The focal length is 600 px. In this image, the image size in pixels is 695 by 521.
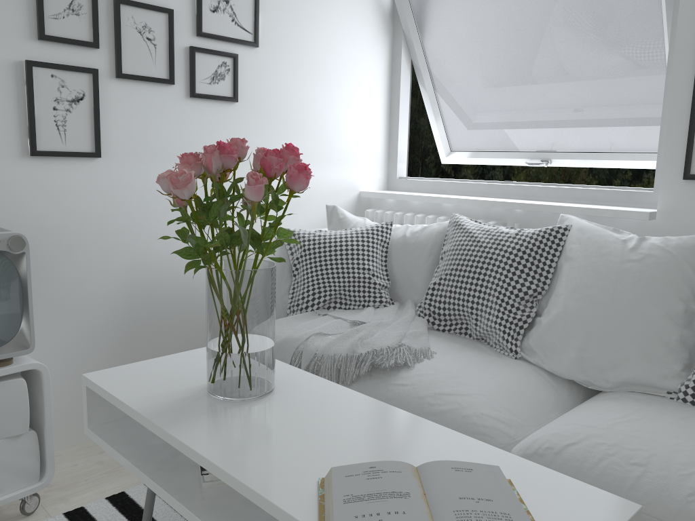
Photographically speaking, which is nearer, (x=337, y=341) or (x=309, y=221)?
(x=337, y=341)

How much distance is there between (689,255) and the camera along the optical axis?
174 cm

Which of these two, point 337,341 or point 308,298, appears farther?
point 308,298

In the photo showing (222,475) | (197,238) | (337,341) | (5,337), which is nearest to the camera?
(222,475)

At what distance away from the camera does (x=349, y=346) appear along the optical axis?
6.33ft

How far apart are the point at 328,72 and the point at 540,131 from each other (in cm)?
107

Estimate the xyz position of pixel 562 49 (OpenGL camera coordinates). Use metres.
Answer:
(0.94, 0.93, -2.64)

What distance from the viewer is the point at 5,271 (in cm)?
165

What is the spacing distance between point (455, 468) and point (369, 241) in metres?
1.45

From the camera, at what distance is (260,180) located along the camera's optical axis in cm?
122

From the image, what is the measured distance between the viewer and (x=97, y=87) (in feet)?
6.90

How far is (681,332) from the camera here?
1.66m

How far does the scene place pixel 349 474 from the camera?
1.02 m

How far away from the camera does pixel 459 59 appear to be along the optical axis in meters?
3.01

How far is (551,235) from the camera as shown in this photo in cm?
208

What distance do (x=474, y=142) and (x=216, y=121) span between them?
1.46 meters

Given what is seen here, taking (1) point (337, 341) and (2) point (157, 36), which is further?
(2) point (157, 36)

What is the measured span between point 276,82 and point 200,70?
15.2 inches

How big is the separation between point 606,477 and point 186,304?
1724 millimetres

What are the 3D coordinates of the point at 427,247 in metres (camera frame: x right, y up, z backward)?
(0.32, 0.05, -2.42)

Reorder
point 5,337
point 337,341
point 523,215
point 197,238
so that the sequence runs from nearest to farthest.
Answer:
point 197,238, point 5,337, point 337,341, point 523,215

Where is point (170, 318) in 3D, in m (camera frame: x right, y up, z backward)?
(-0.72, -0.24, -2.45)

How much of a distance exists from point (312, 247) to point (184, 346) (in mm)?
691
